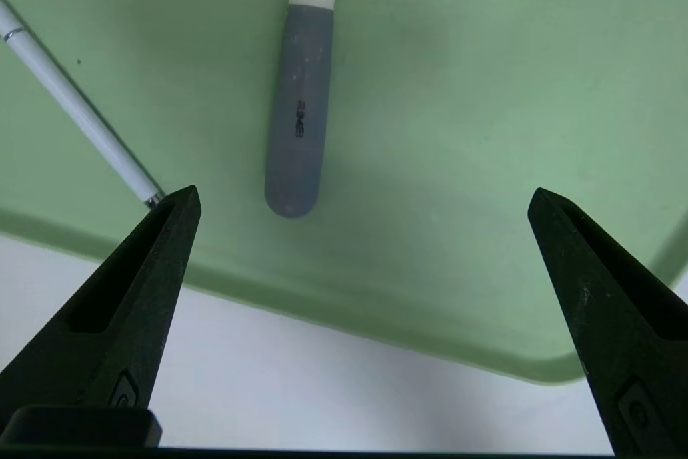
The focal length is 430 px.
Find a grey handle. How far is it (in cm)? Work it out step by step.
Position in the image: (299, 113)
Edges: (288, 216), (311, 6)
Apparent size = sqrt((311 - 288)**2 + (216 - 6)**2) = 211 px
Actual size ~ 8.5 cm
Depth = focal length * actual size / apparent size = 430 * 8.5 / 211 = 17.3 cm
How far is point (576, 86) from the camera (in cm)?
18.2
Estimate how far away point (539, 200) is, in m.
0.113
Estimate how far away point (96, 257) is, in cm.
21.0
